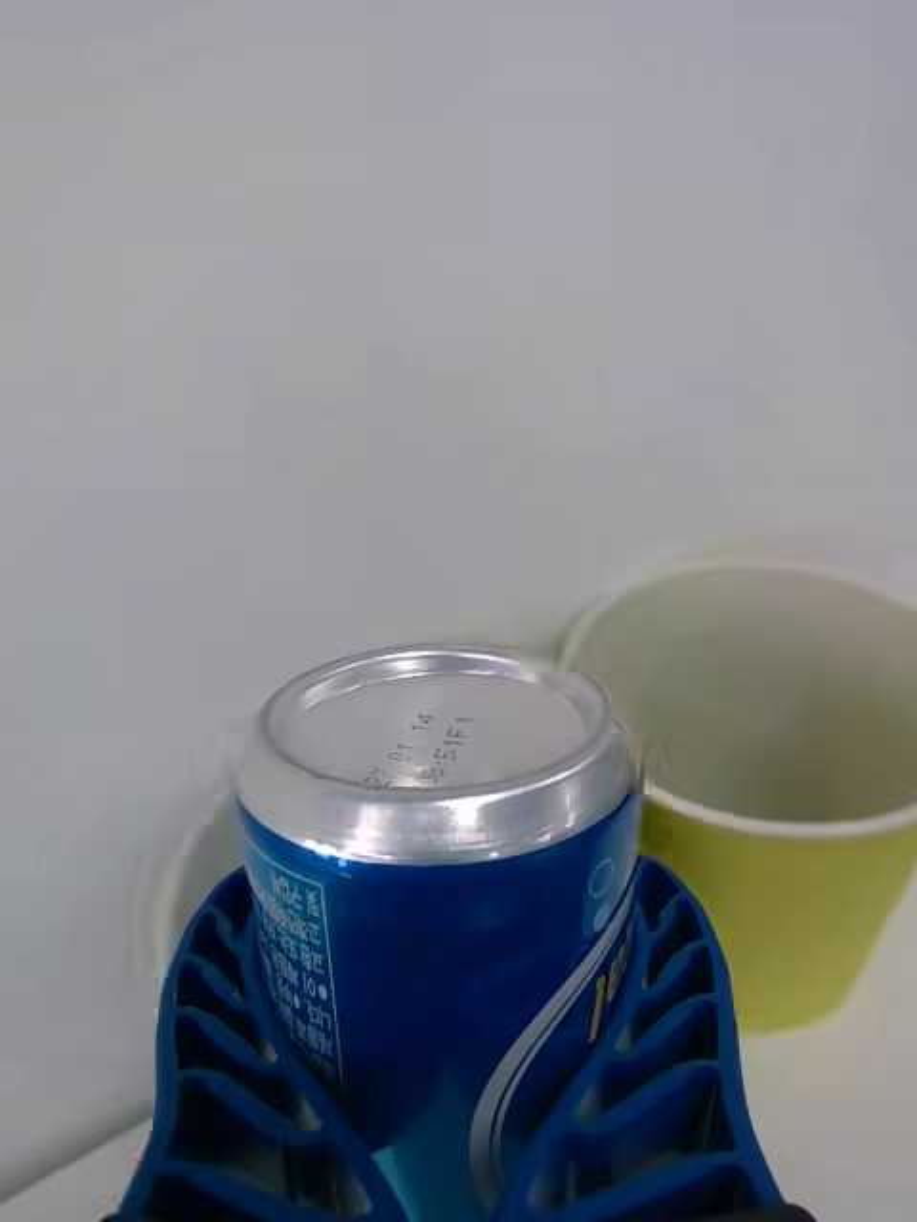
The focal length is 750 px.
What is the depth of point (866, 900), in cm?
36.6
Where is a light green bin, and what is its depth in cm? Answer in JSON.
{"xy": [784, 898], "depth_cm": 35.7}
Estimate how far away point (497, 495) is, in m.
0.377
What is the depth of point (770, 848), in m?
0.330
